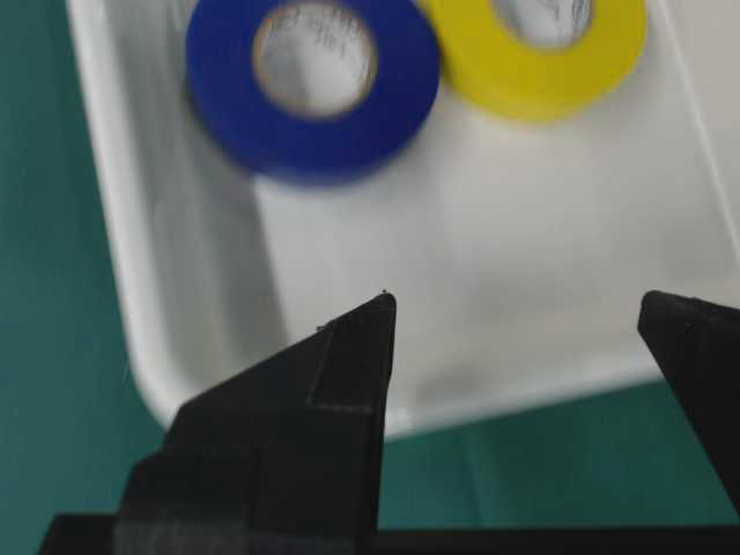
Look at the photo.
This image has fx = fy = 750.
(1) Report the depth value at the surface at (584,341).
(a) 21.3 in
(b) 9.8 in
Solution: (b)
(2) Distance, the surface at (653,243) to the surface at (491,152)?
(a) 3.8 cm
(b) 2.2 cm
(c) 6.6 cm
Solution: (c)
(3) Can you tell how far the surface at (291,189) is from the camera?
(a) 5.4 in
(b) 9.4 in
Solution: (b)
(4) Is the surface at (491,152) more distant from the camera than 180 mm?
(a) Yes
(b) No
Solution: (a)
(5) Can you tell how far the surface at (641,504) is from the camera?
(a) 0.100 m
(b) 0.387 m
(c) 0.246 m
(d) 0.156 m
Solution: (c)
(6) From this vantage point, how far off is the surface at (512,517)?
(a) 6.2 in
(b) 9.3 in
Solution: (b)
